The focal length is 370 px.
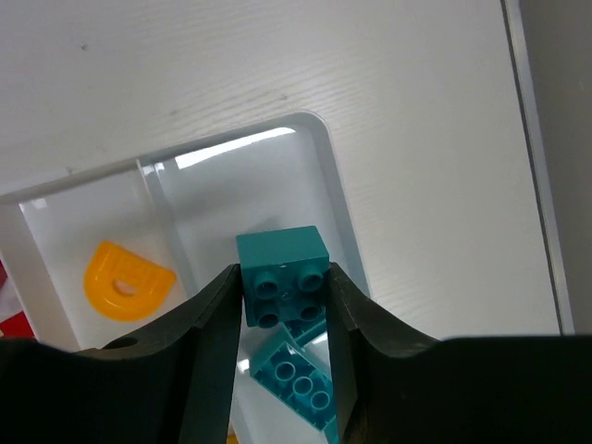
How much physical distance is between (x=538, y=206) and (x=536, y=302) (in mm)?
77

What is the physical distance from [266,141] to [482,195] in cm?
16.1

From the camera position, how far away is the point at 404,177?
25.3 cm

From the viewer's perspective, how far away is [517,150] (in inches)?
10.43

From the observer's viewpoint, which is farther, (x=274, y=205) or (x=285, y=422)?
(x=285, y=422)

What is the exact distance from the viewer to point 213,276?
23.6 centimetres

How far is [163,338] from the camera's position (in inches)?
3.01

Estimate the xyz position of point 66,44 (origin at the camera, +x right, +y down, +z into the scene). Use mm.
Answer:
(-133, -103, 207)

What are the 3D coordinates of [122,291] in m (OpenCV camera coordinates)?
(-0.106, 0.041, 0.220)

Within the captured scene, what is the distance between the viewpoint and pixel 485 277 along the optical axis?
10.84 inches

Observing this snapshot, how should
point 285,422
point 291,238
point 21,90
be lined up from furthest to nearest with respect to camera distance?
point 285,422 > point 21,90 > point 291,238

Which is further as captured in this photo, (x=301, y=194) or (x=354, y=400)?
(x=301, y=194)

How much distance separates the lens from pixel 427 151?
253 mm

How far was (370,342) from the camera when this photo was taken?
69mm

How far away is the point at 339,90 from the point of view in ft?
0.776

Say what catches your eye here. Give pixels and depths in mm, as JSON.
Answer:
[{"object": "cyan two-by-two lego", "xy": [282, 251], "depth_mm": 133}]

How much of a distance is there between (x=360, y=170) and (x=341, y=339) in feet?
0.563

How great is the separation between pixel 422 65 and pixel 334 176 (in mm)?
99
